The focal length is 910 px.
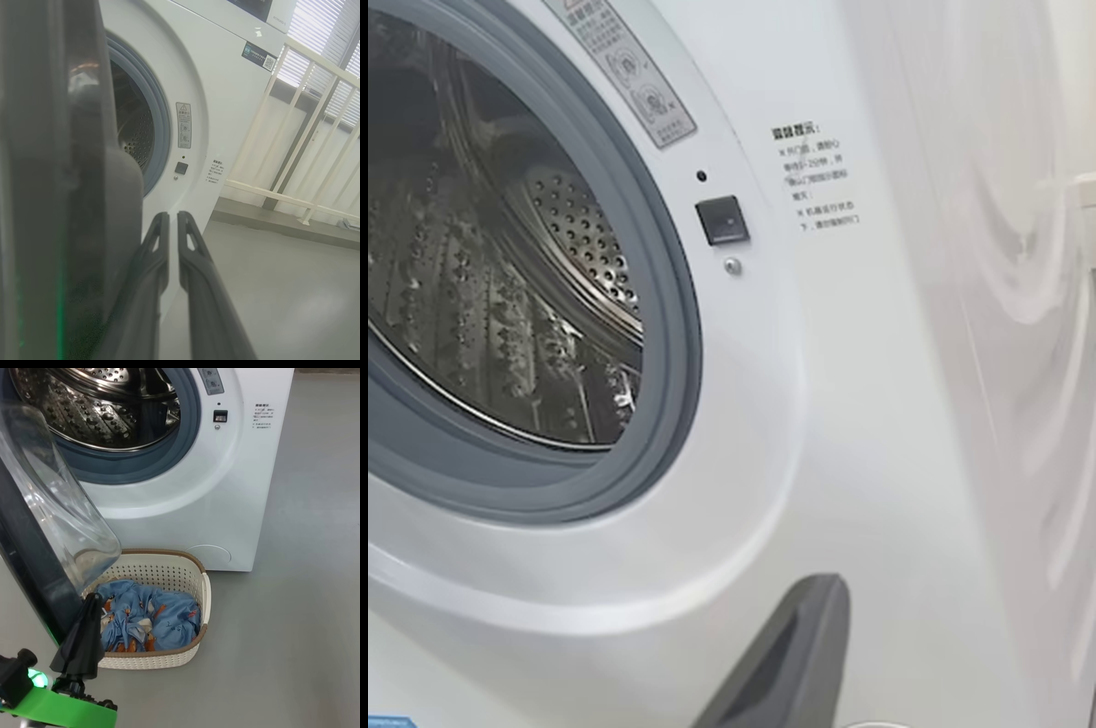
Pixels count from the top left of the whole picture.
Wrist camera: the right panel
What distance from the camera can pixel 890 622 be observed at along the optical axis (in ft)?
1.720

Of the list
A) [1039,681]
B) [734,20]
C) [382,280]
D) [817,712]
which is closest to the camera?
[817,712]

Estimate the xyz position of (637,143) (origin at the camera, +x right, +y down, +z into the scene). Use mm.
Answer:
(-41, -102, 485)

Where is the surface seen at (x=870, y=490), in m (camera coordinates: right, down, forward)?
(0.072, 0.067, 0.488)

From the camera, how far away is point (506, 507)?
2.116 ft

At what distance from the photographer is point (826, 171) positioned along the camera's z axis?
1.390 feet

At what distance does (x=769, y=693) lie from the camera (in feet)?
0.285

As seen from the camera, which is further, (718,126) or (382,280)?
(382,280)

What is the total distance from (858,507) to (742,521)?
0.295 feet

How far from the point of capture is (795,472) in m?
0.505

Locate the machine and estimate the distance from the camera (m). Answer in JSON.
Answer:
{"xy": [909, 254], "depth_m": 0.425}

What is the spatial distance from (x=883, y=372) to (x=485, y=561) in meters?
0.356

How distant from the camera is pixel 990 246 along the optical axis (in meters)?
0.530

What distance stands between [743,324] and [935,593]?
0.182 metres

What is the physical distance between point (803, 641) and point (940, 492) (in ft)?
1.279

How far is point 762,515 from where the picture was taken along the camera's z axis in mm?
544

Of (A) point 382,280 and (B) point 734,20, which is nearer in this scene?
(B) point 734,20

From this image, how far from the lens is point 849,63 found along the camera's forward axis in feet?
1.319
